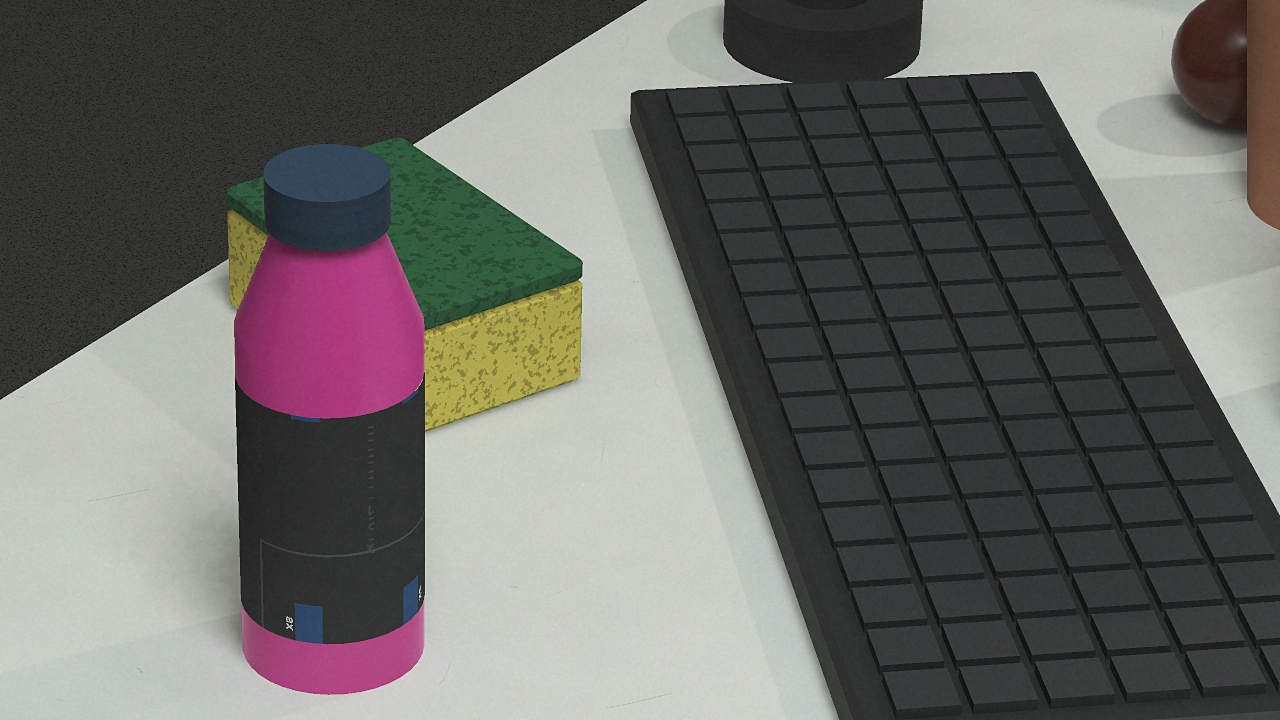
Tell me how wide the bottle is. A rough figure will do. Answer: 5 centimeters.
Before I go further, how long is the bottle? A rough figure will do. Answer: 14 centimeters.
